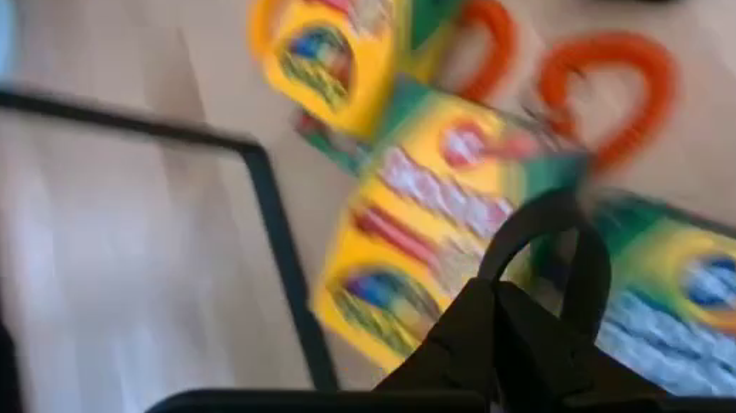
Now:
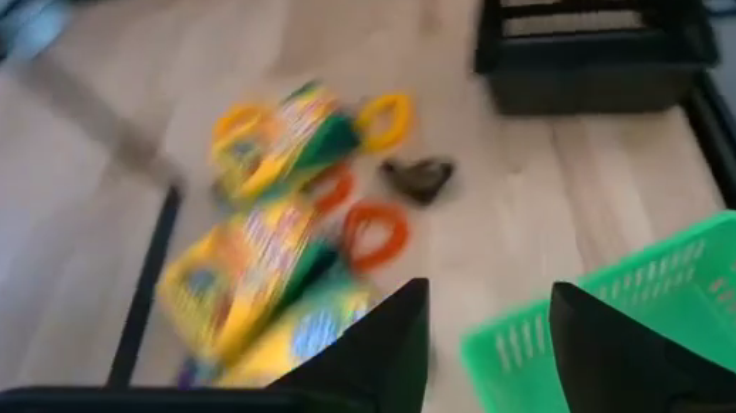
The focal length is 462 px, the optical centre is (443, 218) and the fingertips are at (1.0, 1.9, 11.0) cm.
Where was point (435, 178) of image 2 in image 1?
out of view
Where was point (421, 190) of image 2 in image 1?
out of view
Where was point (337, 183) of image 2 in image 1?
[488, 33]
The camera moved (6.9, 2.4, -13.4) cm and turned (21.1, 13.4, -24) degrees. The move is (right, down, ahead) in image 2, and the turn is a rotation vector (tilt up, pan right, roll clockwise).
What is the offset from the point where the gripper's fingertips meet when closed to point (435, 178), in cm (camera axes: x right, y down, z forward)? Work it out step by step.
In image 1: out of view, so can't triangulate
Estimated depth ≈ 32.5 cm
Right of the camera = (x - centre x) × depth / focal length = (435 - 443) × 32.5 / 462 = -0.6 cm
Down from the camera = (y - centre y) × depth / focal length = (178 - 218) × 32.5 / 462 = -2.8 cm
Offset = (right, down, depth) - fingertips = (-0.6, -2.8, 32.5) - (1.0, 1.9, 11.0) = (-1.6, -4.7, 21.5) cm
Is that point where the fingertips would close? no
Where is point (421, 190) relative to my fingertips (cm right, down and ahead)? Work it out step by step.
In image 1: out of view, so can't triangulate
Estimated depth ≈ 32.0 cm
Right of the camera = (x - centre x) × depth / focal length = (421 - 443) × 32.0 / 462 = -1.5 cm
Down from the camera = (y - centre y) × depth / focal length = (190 - 218) × 32.0 / 462 = -1.9 cm
Offset = (right, down, depth) - fingertips = (-1.5, -1.9, 32.0) - (1.0, 1.9, 11.0) = (-2.5, -3.8, 21.0) cm
Is that point where the fingertips would close? no
